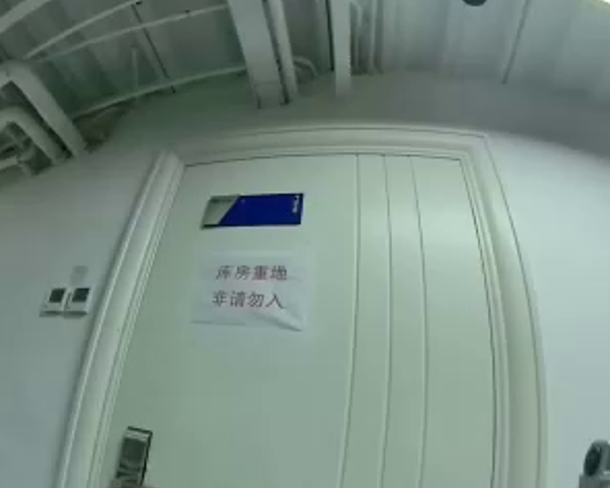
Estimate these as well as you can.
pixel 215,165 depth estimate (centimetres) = 104.4
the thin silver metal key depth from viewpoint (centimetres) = Not visible
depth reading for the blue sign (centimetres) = 90.3
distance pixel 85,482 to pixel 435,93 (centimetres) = 170.1
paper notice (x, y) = 252,297
